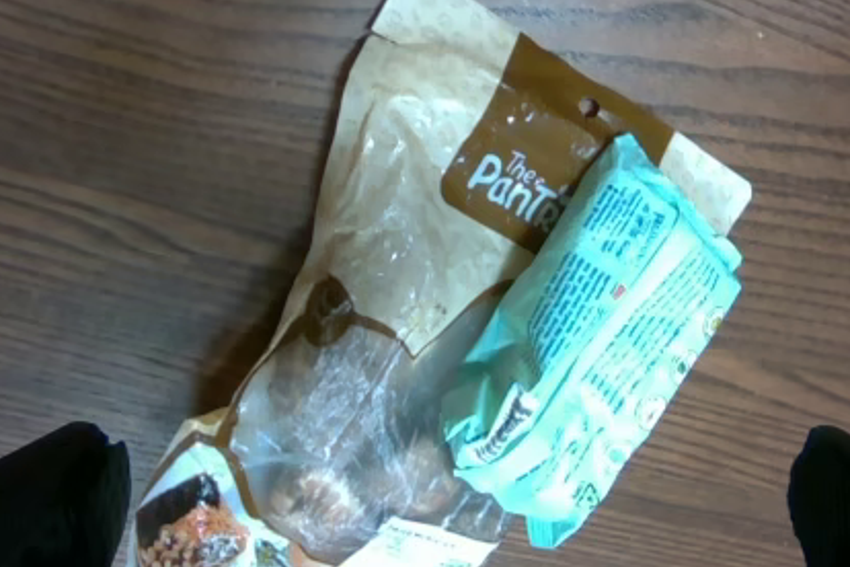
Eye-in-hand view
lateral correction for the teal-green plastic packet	Right.
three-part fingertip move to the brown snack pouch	Right by 1.4 cm, up by 0.8 cm and forward by 13.7 cm.
